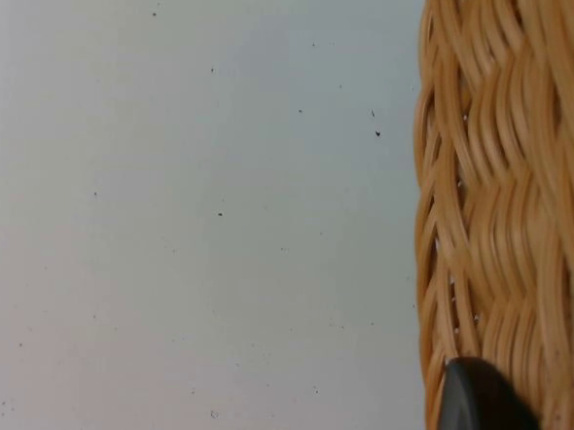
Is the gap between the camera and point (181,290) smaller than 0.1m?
nope
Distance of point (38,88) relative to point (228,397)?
~0.15m
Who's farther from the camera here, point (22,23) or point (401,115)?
point (401,115)
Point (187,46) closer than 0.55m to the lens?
yep
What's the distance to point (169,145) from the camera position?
~0.26m
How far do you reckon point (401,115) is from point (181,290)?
~0.15m
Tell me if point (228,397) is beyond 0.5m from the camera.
nope
